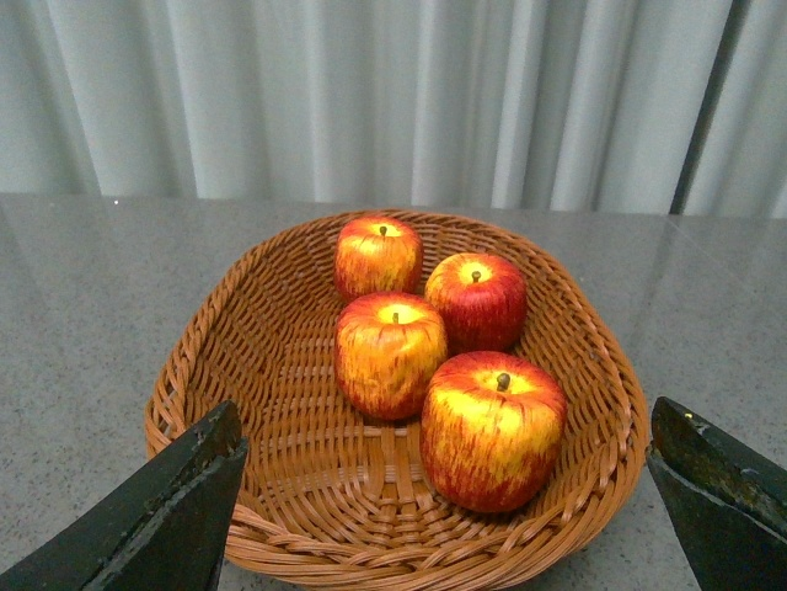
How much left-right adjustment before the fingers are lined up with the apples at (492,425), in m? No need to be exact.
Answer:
Right by 0.03m
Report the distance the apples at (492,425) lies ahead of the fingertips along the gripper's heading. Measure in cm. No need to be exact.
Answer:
7cm
